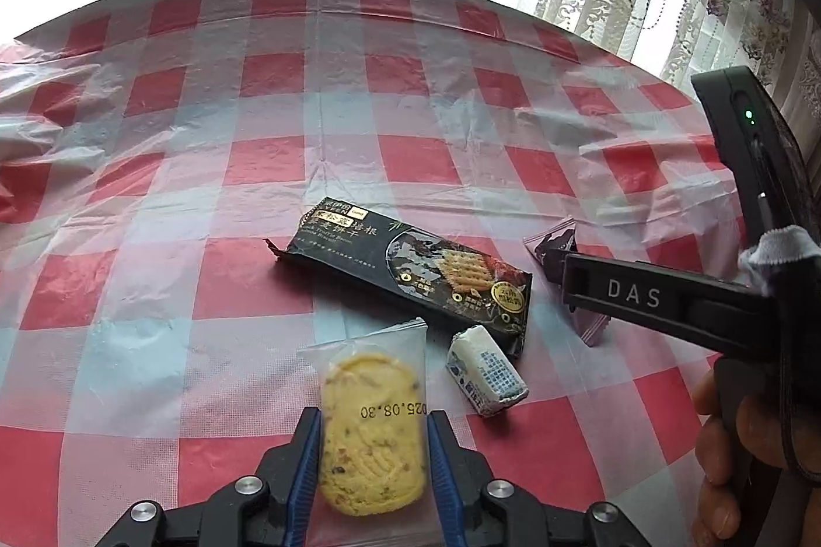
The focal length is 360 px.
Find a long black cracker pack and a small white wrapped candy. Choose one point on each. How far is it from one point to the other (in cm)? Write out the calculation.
Long black cracker pack: pixel (408, 268), depth ≈ 16.4 cm
Small white wrapped candy: pixel (487, 382), depth ≈ 12.8 cm
Gap across the image ≈ 5.4 cm
Depth gap = 16.4 − 12.8 = 3.6 cm
Distance = √(gap across the image² + depth gap²) = √(5.4² + 3.6²) = 6.5 cm
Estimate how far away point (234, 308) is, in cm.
15.5
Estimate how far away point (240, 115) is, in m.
0.24
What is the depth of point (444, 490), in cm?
8.3
